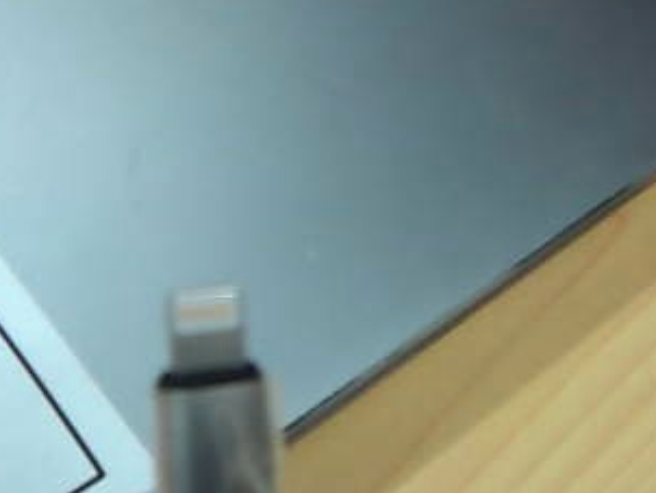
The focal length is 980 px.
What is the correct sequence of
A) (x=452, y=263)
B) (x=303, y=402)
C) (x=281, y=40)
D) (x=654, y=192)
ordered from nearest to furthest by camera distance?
(x=303, y=402), (x=452, y=263), (x=281, y=40), (x=654, y=192)

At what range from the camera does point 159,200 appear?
0.183 metres

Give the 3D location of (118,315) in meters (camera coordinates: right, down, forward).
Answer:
(-0.036, 0.012, 0.169)

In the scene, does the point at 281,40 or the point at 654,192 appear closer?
the point at 281,40

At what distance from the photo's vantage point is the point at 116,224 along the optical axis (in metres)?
0.178

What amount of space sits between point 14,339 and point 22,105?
50 mm

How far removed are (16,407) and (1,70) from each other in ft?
0.229

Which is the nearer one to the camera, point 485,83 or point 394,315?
point 394,315

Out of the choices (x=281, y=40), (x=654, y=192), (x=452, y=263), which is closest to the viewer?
(x=452, y=263)

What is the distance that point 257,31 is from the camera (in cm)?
21.1

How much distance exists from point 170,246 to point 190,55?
46mm

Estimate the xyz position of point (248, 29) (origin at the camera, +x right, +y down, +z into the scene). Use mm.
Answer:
(-17, -46, 211)

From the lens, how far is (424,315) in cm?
18.3

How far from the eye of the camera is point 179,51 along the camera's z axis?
203mm

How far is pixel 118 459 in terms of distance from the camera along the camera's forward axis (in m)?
0.155

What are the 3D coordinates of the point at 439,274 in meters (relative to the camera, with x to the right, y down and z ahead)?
(0.021, 0.005, 0.188)

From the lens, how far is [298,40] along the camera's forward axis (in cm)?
21.2

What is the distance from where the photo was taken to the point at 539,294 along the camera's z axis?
0.214 metres

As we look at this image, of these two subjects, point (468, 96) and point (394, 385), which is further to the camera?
point (468, 96)

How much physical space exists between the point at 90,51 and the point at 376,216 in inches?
2.58

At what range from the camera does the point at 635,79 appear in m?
0.229

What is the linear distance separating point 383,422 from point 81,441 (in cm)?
6.1

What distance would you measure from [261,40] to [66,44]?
0.040 metres
